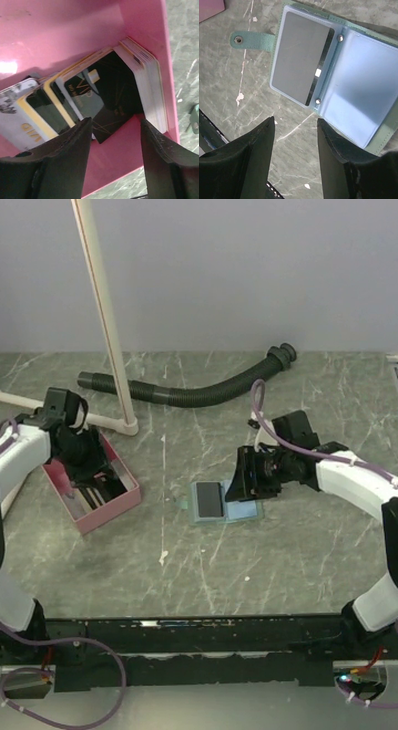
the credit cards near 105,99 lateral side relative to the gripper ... Left
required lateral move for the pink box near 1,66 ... Left
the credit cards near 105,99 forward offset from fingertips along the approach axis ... 29 mm
